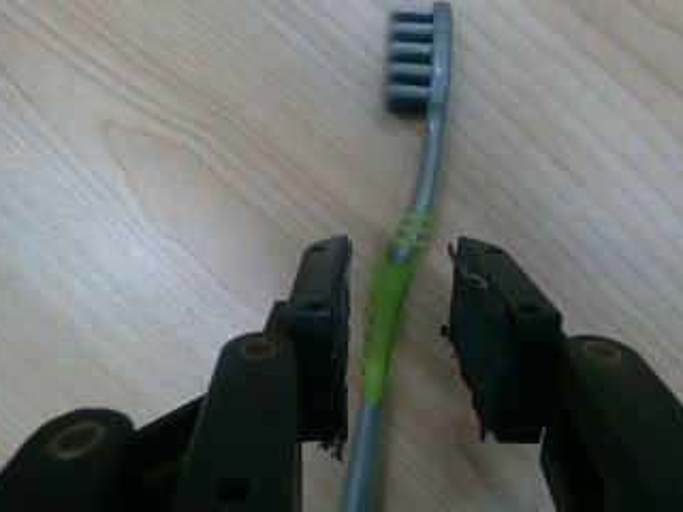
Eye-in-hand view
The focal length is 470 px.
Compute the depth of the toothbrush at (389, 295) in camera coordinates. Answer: 125 millimetres
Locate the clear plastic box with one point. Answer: I'd need a view that shows the clear plastic box, and this one doesn't.
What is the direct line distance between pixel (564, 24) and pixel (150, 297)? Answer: 139 millimetres
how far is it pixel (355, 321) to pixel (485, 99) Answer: 72 millimetres
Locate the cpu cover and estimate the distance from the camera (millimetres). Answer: This photo doesn't show any cpu cover.
